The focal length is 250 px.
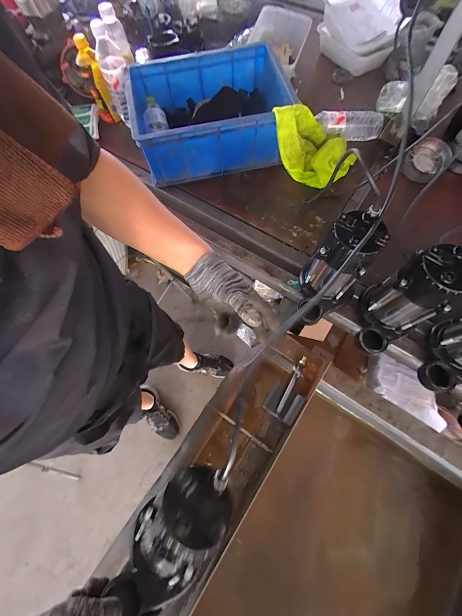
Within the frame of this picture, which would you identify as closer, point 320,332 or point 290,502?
point 290,502

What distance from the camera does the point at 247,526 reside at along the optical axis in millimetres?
663

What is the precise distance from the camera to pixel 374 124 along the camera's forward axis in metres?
0.678

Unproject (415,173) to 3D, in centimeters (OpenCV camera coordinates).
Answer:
(47.6, -34.7, 65.2)

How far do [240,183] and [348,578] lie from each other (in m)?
1.007

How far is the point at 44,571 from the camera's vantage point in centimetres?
103.3

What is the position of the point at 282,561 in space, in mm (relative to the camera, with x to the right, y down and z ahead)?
(125, 615, 614)

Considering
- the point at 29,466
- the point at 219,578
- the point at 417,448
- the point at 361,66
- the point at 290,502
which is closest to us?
the point at 417,448

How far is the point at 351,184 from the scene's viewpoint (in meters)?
0.680

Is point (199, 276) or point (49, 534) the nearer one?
point (199, 276)

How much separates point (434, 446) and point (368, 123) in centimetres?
78.2

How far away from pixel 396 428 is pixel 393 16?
3.612 feet

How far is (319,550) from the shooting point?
2.045 ft

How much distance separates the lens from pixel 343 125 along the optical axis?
697mm

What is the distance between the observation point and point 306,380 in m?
0.515

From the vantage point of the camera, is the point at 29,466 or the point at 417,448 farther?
the point at 29,466

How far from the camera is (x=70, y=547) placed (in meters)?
1.113

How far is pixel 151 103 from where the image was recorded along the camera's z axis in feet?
2.295

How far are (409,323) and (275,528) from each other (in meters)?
0.617

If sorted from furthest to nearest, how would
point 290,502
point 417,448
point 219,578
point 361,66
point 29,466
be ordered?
point 29,466
point 361,66
point 290,502
point 219,578
point 417,448

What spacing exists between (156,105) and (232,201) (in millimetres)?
333

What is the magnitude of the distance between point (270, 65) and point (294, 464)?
43.74 inches

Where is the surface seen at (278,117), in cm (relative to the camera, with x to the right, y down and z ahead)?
(11.1, -44.2, 58.9)
